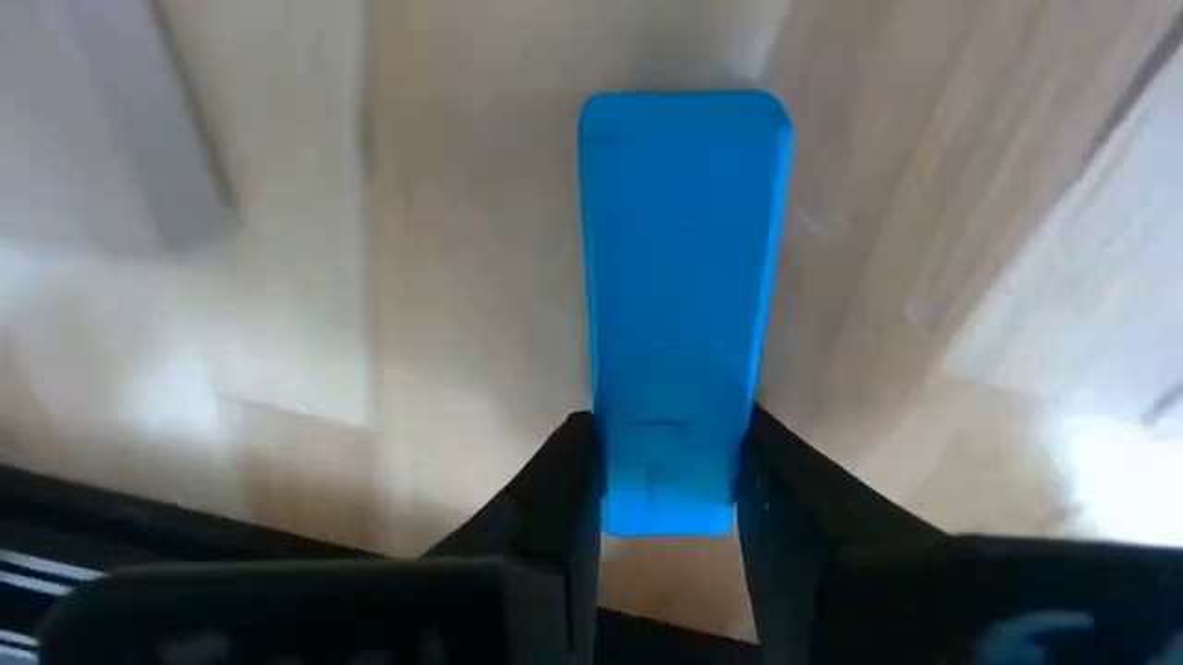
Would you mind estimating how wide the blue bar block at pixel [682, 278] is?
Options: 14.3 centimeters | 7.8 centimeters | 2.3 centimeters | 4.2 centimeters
2.3 centimeters
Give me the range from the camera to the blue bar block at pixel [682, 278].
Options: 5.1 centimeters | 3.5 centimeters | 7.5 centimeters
7.5 centimeters
